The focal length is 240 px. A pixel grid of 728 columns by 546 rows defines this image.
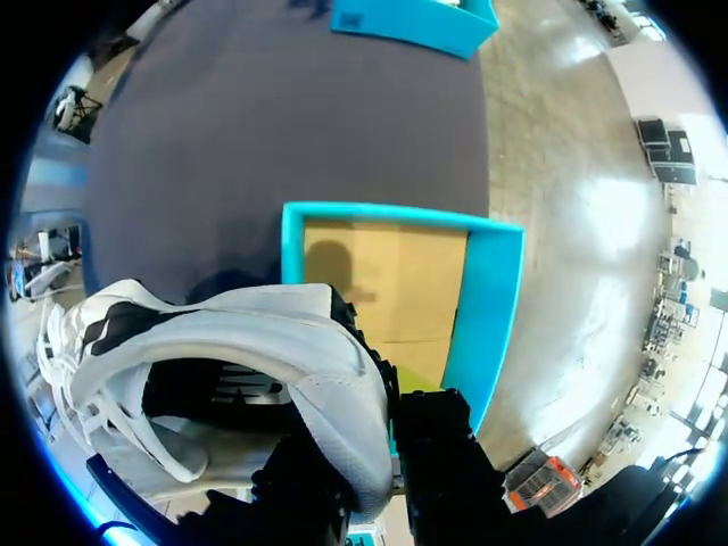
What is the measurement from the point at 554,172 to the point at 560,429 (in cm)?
353.6

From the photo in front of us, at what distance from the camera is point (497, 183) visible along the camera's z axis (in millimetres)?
1258

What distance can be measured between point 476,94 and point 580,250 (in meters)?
1.993

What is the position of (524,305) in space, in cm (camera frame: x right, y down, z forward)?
(104.3, 18.5, 149.9)

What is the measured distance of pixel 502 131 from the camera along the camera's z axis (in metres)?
1.191

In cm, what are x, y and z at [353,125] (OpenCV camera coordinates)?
(-4.5, -25.3, 33.4)

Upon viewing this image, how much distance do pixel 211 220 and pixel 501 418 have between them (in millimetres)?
2428

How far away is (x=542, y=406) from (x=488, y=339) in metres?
2.600

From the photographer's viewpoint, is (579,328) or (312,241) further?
(579,328)

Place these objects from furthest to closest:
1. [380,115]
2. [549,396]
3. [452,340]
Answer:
[549,396]
[452,340]
[380,115]

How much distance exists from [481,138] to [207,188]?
1.674ft

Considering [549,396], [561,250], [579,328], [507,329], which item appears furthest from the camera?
[549,396]

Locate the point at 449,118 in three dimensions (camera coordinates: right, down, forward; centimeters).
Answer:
(13.1, -30.2, 36.3)

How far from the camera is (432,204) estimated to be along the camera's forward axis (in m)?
0.389

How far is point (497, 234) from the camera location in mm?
331

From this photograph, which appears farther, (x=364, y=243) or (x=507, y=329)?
(x=364, y=243)

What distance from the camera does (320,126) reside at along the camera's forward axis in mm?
323

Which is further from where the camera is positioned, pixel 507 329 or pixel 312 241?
pixel 312 241

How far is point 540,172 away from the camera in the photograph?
131.5 centimetres

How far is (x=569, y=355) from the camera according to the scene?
1.833 metres

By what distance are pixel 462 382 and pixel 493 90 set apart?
175.9 cm

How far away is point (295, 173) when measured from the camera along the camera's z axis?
0.332m

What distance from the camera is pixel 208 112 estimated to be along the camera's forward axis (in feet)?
0.870
